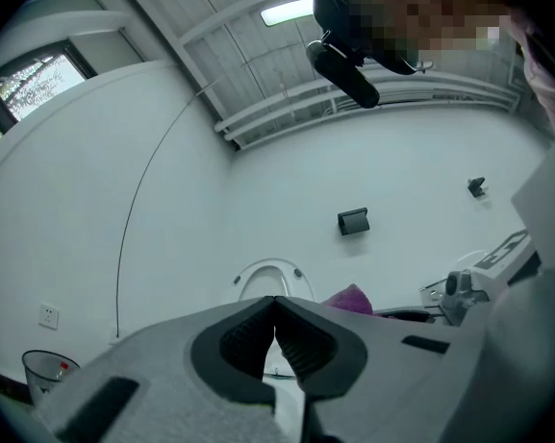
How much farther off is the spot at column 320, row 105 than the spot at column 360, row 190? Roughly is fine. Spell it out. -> thirty inches
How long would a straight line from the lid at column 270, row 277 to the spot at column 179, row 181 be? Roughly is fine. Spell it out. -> forty inches
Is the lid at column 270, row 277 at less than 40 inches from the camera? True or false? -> true
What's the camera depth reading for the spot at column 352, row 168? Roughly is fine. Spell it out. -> forty-four inches
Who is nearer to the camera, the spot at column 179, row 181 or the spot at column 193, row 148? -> the spot at column 179, row 181
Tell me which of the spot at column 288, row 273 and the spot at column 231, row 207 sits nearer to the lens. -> the spot at column 288, row 273
